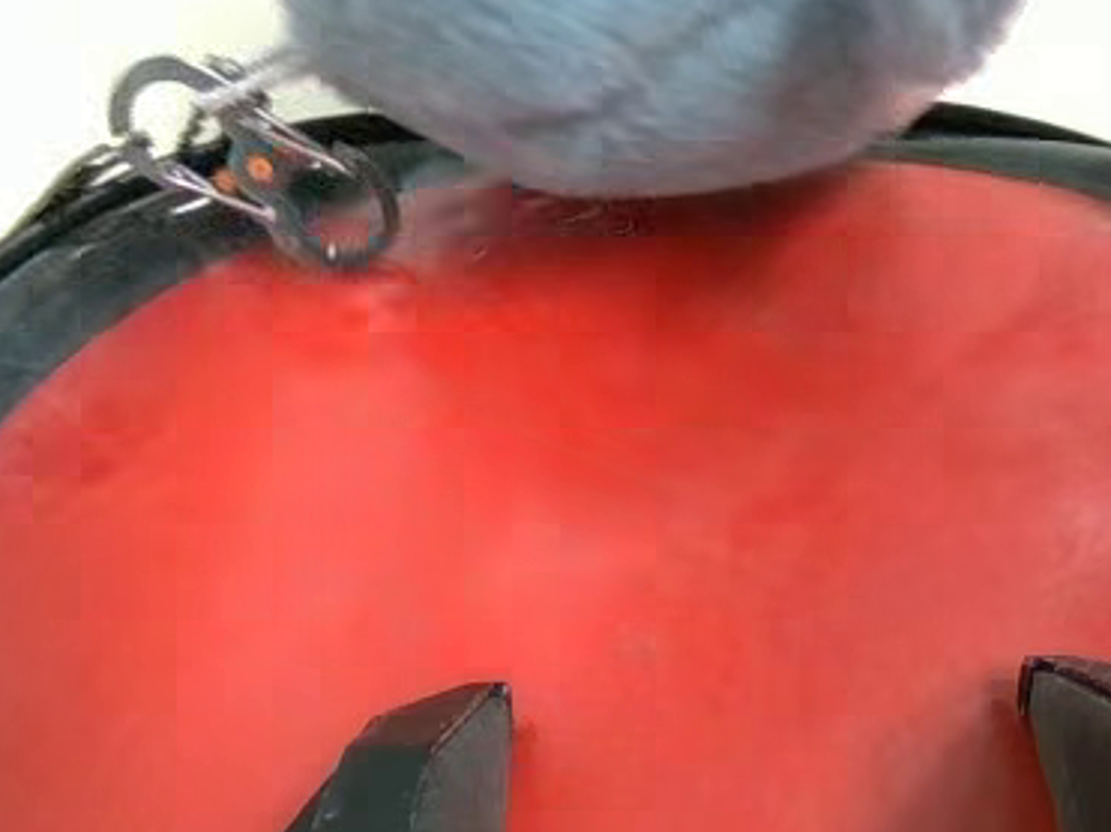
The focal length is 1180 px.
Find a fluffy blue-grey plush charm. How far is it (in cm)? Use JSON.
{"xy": [612, 25], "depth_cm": 10.2}
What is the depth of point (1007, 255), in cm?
13.7
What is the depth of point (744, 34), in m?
0.102
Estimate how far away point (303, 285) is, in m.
0.141
